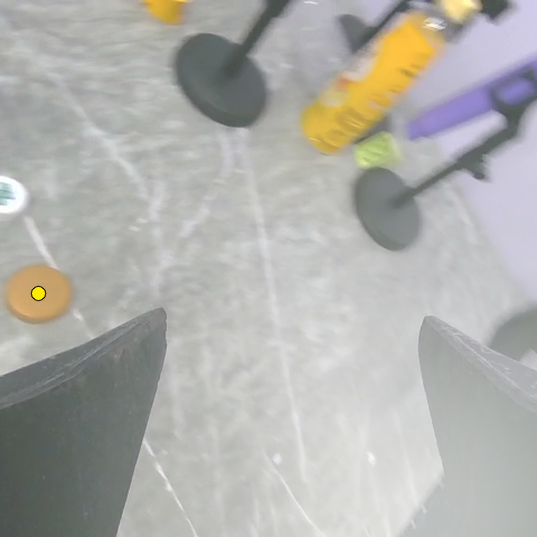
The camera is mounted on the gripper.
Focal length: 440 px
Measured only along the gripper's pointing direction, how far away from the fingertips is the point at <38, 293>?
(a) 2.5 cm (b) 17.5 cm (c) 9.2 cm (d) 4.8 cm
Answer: (c) 9.2 cm
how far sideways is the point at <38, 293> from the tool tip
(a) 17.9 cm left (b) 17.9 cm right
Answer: (a) 17.9 cm left
